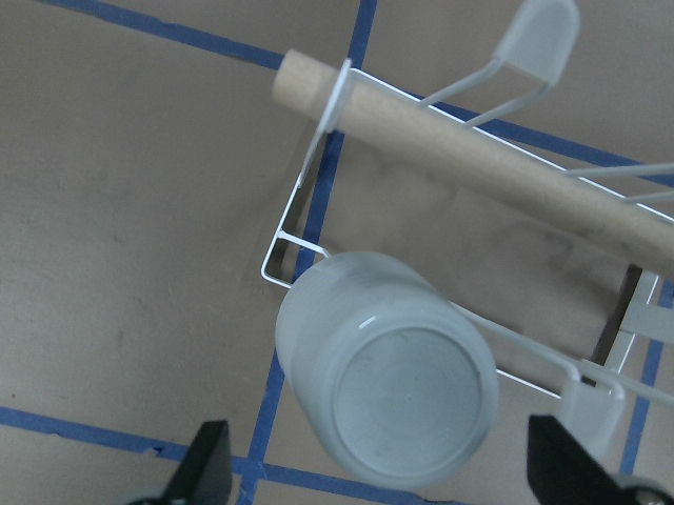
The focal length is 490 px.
### Compare the surface at (342, 437) with the surface at (342, 150): which one is closer to the camera? Reply in plain English.
The surface at (342, 437) is in front.

### I want to know how far the surface at (554, 211) is from the camera. No need to be exact. Reply in plain English.
That's 5 inches.

### Let me know the depth of the surface at (36, 465). No need to be exact. Reply in plain English.
Its depth is about 11 inches.

### What depth would a depth sensor at the camera report for the surface at (283, 407)? No need to be exact. Reply in plain English.
Looks like 12 inches.

### delta depth the surface at (167, 150) vs the surface at (409, 392)? No need to be exact. Reply in plain English.
Depth difference is 6 inches.

### Tell me how far it is between the surface at (167, 150) and the surface at (342, 437). No need to be exact. Reply in plain English.
I'd say 8 inches.

### Between the surface at (554, 211) and the surface at (342, 150), what's the distance? No need to be exact. Reply in plain English.
Approximately 7 inches.

